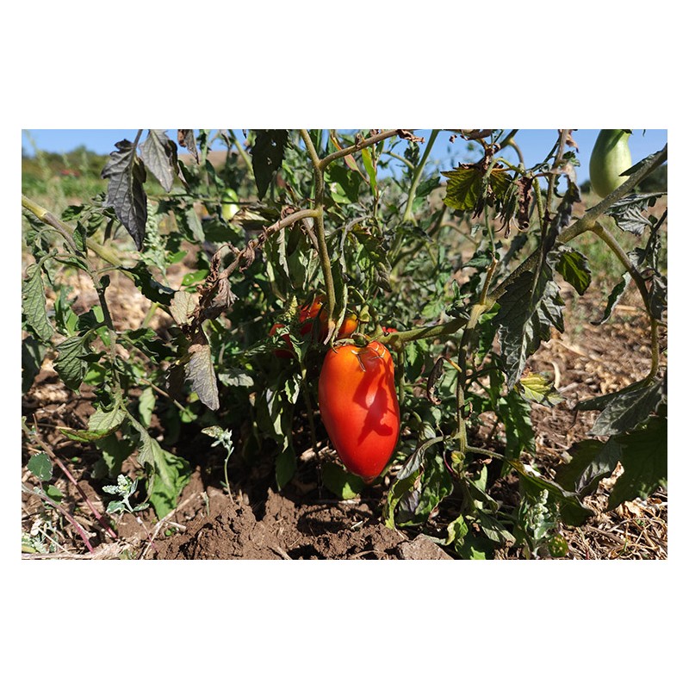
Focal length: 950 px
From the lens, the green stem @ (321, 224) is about 25.1 inches away.
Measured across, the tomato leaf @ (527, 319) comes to 1.6 inches.
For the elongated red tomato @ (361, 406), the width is 2.2 inches.
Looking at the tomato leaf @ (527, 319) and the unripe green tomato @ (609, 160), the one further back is the unripe green tomato.
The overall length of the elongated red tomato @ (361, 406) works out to 3.9 inches.
